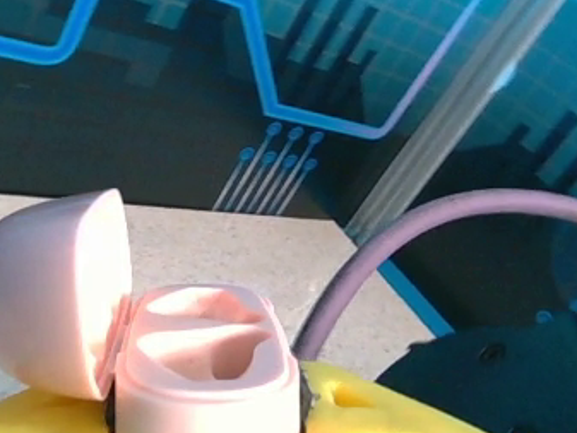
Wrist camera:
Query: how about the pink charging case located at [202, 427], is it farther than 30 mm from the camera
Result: Yes
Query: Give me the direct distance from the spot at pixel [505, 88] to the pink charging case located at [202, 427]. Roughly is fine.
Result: Around 893 mm
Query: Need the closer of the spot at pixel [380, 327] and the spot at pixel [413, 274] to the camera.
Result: The spot at pixel [380, 327]
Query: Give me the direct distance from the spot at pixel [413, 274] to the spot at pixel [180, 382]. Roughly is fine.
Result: Around 930 mm
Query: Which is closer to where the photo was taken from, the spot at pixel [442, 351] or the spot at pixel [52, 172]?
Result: The spot at pixel [442, 351]
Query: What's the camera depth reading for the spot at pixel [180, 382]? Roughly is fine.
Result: Around 66 mm
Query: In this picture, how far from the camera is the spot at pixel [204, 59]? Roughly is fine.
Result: Around 653 mm
